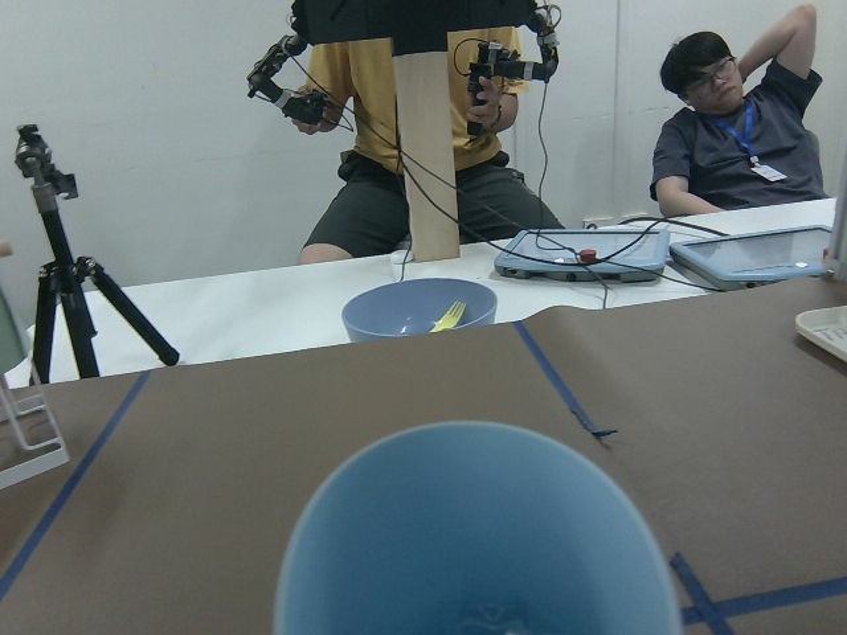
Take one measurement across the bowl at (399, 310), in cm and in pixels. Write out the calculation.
Actual size ≈ 19.5 cm
Opposite edges: (343, 317), (495, 295)
Size in the image = √((495 − 343)² + (317 − 295)²) = 154 px
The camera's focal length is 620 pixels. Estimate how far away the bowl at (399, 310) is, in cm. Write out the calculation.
Depth = focal length × actual size / size in the image = 620 × 19.5 / 154 = 78.5 cm
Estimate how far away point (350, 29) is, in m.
1.08
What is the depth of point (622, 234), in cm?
117.8
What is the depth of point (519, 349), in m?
0.61
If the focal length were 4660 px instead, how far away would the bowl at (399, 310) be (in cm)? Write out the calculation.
Depth = focal length × actual size / size in the image = 4660 × 19.5 / 154 = 590.1 cm
